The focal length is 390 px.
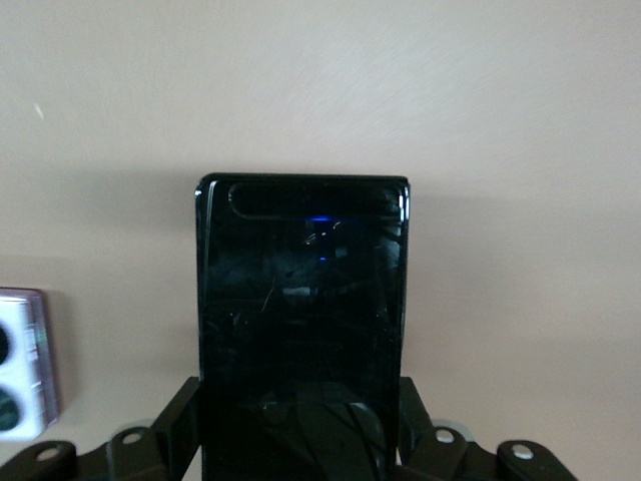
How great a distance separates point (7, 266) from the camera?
0.203m

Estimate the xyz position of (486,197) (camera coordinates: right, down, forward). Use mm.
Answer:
(82, -24, 195)

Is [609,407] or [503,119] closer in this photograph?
[503,119]

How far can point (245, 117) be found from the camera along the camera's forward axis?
0.184m

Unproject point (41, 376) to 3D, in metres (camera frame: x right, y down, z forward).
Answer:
(-0.155, 0.072, 0.211)

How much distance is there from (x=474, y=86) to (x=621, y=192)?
0.309 ft

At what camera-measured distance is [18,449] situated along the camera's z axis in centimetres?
23.2

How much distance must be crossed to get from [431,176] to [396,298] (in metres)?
0.082

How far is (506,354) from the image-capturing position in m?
0.217

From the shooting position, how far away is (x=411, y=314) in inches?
8.30

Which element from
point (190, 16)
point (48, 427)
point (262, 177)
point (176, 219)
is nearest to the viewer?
point (262, 177)

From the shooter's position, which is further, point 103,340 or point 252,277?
point 103,340

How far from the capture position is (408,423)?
0.123 metres

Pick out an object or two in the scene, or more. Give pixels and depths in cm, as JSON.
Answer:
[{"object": "lavender phone", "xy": [23, 363], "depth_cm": 20.3}]

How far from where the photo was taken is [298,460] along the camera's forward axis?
0.466 feet

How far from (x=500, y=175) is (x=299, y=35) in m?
0.117

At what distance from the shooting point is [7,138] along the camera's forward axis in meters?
0.186

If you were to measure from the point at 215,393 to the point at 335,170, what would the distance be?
0.370 ft
